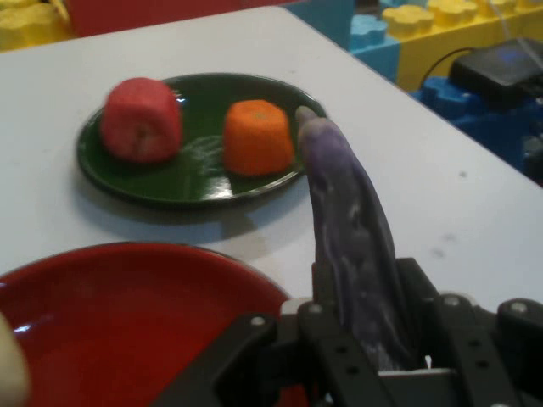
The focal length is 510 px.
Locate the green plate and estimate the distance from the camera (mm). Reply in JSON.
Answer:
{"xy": [187, 181], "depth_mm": 444}

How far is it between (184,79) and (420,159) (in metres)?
0.25

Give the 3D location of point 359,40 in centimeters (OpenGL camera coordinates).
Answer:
(21.4, 40.1, -127.0)

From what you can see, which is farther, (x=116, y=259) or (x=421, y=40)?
(x=421, y=40)

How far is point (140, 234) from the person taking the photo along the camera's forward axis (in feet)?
1.29

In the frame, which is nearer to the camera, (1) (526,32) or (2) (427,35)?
(2) (427,35)

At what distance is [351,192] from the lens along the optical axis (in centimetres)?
19.9

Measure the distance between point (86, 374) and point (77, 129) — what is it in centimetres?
29.1

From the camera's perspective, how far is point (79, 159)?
16.53 inches

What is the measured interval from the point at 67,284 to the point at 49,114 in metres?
0.28

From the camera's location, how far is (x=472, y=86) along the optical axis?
100.4 cm

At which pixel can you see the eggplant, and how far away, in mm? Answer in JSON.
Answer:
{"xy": [352, 228], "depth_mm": 193}

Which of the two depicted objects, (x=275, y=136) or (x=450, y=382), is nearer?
(x=450, y=382)

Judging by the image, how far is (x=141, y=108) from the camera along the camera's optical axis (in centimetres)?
42.9

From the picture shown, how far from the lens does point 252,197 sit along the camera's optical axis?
387 mm

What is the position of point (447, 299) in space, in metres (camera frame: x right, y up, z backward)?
(0.048, -0.027, -0.141)

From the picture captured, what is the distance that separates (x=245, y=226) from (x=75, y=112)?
260mm

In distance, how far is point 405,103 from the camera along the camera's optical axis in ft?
1.81

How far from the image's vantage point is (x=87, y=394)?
28.8cm
